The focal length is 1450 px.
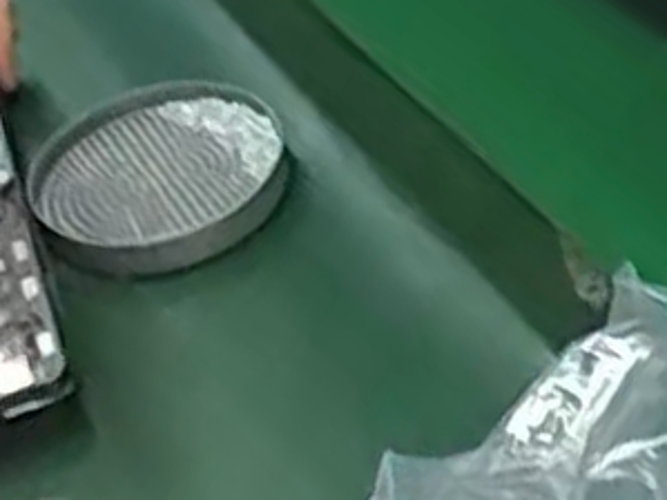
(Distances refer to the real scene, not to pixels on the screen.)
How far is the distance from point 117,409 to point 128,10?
35.3 centimetres

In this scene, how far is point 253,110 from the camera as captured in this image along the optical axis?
2.239 ft

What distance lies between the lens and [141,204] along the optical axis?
65.6 cm

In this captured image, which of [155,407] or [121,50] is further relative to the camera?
[121,50]

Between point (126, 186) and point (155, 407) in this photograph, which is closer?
point (155, 407)

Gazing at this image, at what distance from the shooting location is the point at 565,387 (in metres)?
0.492

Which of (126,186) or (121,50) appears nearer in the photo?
(126,186)

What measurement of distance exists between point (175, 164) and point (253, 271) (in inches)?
3.09

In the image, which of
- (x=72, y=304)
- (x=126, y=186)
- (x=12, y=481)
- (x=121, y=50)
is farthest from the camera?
(x=121, y=50)

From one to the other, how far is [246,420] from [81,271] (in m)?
0.102

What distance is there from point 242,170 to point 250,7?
18.9cm

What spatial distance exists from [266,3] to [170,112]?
141 millimetres

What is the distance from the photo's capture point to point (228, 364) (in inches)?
23.28

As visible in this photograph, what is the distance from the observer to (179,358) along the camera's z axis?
590 millimetres

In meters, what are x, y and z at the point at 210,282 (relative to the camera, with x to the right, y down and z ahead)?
(-0.051, 0.013, 0.623)

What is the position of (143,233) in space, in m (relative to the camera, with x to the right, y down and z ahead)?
(-0.081, -0.008, 0.632)

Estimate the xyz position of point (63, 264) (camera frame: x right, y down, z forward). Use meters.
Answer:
(-0.112, 0.005, 0.618)

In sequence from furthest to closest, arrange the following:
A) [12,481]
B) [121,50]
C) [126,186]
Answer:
[121,50] > [126,186] > [12,481]

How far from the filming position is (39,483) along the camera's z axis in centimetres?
53.8

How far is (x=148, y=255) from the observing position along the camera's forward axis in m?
0.625

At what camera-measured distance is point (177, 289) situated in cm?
61.9

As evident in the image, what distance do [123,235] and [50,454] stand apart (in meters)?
0.121

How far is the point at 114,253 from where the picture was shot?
2.054 feet
